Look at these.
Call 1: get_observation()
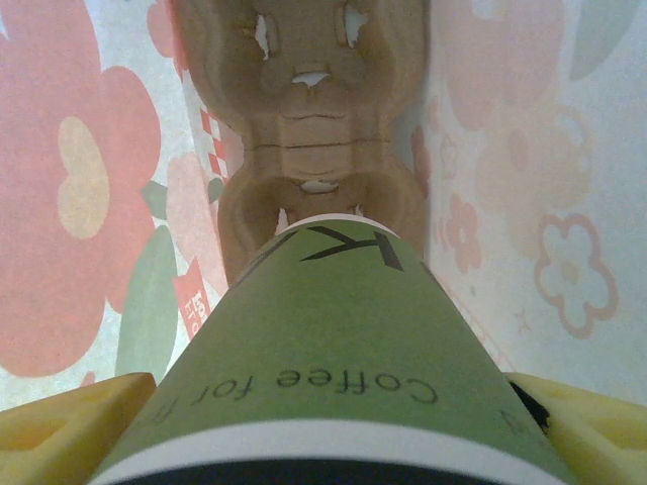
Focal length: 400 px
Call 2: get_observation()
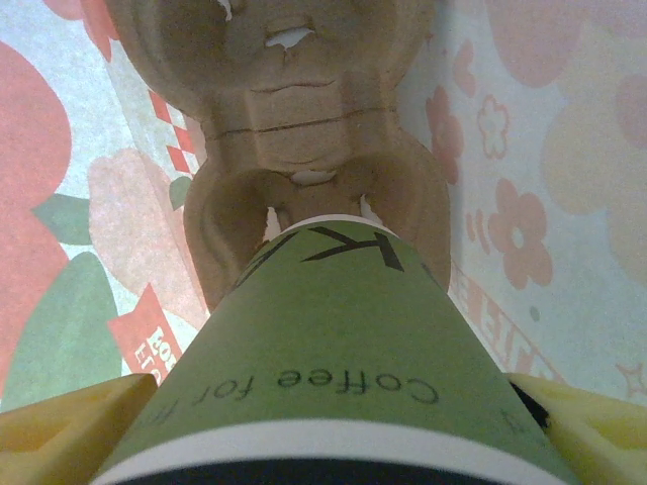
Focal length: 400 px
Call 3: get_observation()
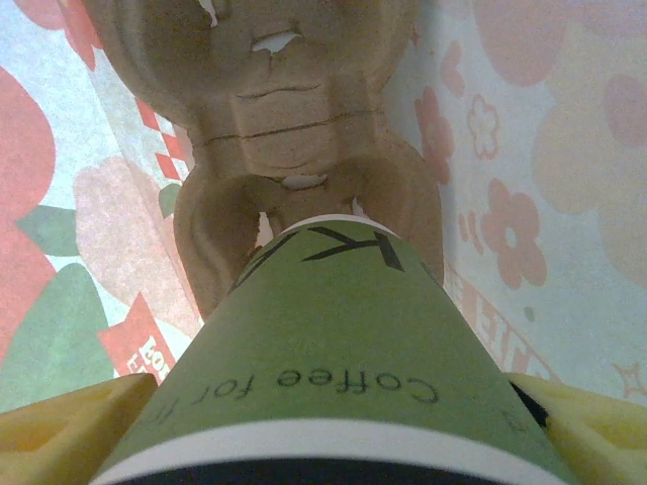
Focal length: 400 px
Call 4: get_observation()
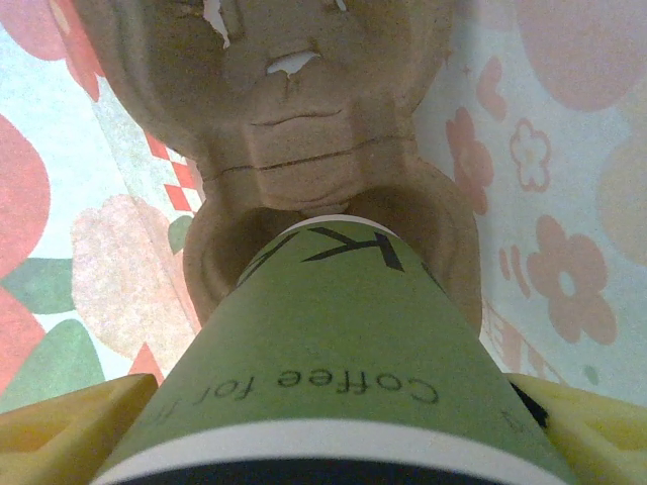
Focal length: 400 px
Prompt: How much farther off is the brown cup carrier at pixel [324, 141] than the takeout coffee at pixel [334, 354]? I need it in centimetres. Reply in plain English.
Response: The camera's distance to the brown cup carrier at pixel [324, 141] is greater than its distance to the takeout coffee at pixel [334, 354] by 7.0 cm.

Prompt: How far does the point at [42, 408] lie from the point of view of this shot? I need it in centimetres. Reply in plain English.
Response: In this image, the depth of the point at [42, 408] is roughly 7.3 cm.

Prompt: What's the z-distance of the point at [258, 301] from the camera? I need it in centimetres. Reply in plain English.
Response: Measured from the camera, the point at [258, 301] is 8.0 cm away.

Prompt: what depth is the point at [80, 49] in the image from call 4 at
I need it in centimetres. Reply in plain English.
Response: The z-distance from the camera to the point at [80, 49] in the image from call 4 is 11.4 cm.

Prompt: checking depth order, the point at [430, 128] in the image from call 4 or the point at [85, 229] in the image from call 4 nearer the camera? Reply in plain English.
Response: Of the point at [430, 128] in the image from call 4 and the point at [85, 229] in the image from call 4, the lower depth value goes to the point at [85, 229] in the image from call 4.

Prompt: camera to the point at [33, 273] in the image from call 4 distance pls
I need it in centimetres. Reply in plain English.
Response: Seen from the camera, the point at [33, 273] in the image from call 4 lies at a depth of 8.6 cm.

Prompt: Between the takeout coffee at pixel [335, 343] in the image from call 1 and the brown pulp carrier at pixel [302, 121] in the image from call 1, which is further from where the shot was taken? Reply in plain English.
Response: Comparing the takeout coffee at pixel [335, 343] in the image from call 1 and the brown pulp carrier at pixel [302, 121] in the image from call 1, the more distant object is the brown pulp carrier.

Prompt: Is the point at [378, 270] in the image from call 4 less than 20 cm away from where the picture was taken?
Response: Yes.

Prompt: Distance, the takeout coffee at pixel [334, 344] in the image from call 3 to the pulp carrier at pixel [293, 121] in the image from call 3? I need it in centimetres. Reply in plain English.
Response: The distance separating the takeout coffee at pixel [334, 344] in the image from call 3 and the pulp carrier at pixel [293, 121] in the image from call 3 is roughly 10.2 cm.

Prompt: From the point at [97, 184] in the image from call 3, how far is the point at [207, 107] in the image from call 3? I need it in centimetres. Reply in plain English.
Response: The estimated distance from the point at [207, 107] in the image from call 3 to the point at [97, 184] in the image from call 3 is 4.9 cm.

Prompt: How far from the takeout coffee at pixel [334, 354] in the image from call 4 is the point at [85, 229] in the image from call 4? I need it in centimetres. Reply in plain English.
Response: The estimated distance from the takeout coffee at pixel [334, 354] in the image from call 4 to the point at [85, 229] in the image from call 4 is 7.8 cm.

